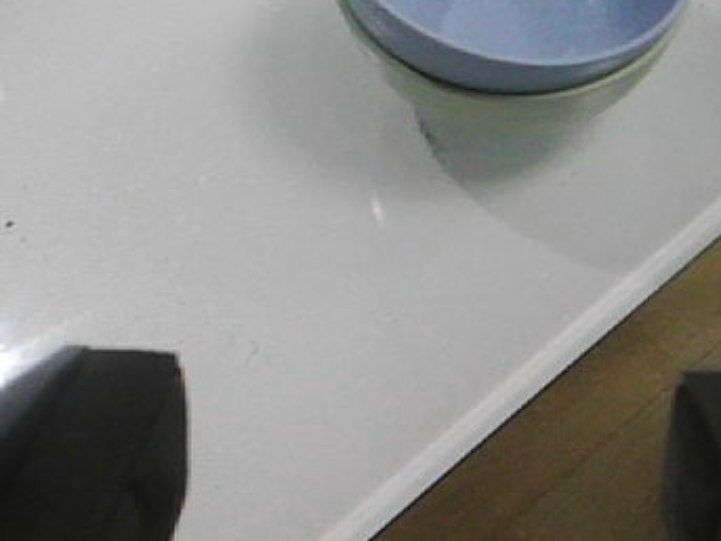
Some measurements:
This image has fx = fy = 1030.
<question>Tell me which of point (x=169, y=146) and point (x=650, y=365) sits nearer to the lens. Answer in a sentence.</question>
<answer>Of point (x=650, y=365) and point (x=169, y=146), the one nearer the lens is point (x=169, y=146).</answer>
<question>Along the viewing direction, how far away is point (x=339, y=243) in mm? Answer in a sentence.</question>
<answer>Point (x=339, y=243) has a depth from the camera of 387 millimetres.</answer>
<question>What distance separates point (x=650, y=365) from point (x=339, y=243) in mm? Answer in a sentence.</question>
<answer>Measured point to point, point (x=650, y=365) and point (x=339, y=243) are 867 millimetres apart.</answer>
